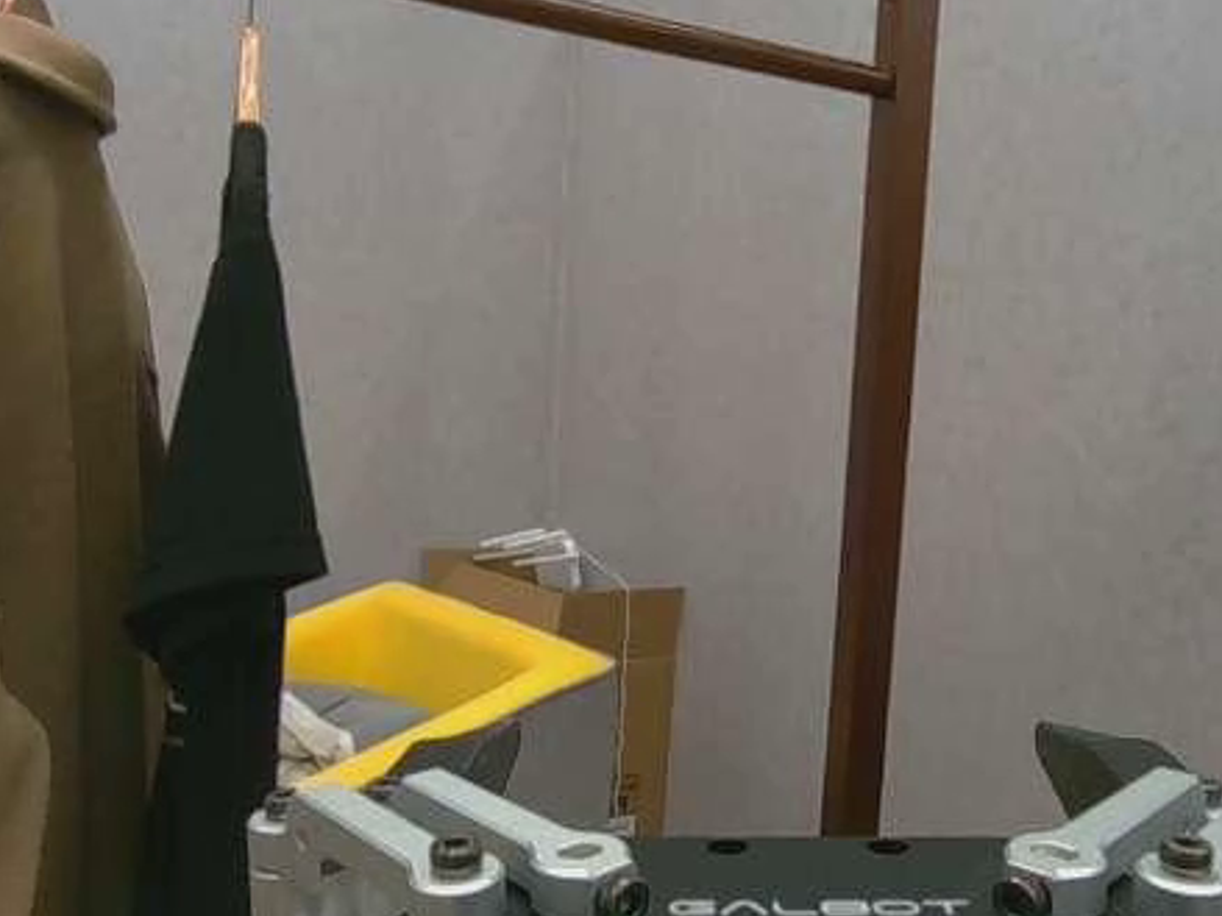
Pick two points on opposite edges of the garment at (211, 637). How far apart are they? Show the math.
Real size ≈ 7.0 cm
Endpoints: (131, 629), (283, 646)
Size in the image = sqrt((283 - 131)^2 + (646 - 629)^2) = 153 px
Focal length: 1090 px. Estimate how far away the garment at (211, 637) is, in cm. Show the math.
Distance from the camera = focal length * real size / size in the image = 1090 * 7.0 / 153 = 49.9 cm
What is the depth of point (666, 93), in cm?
236.7
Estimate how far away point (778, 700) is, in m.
2.086
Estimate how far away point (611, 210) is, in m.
2.507
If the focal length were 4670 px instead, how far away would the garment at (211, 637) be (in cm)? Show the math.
Distance from the camera = focal length * real size / size in the image = 4670 * 7.0 / 153 = 213.7 cm
